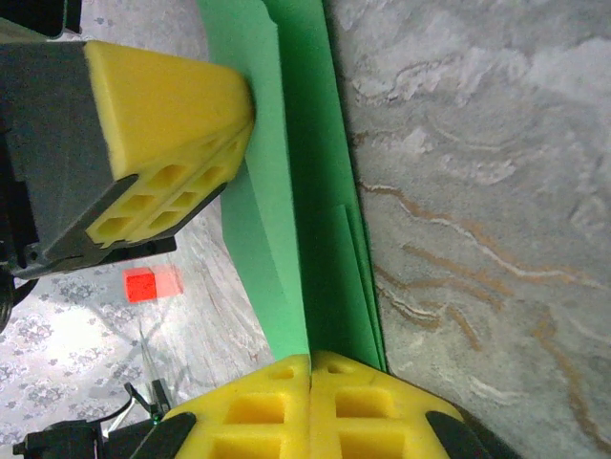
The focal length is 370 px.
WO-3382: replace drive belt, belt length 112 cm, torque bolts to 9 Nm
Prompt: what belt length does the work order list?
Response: The work order lists a belt length of 112 cm.

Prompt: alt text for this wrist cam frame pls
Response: Yellow robot gripper fingers handling green sheets on a grey marbled surface.

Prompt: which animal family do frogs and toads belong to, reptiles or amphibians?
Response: Frogs and toads are amphibians.

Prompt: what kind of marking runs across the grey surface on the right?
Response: It has wavy, marble-like veins in brown and whitish tones.

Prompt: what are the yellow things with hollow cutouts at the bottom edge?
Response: They're the fingers of the gripper the camera is mounted on.

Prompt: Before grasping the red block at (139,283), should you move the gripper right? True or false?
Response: False.

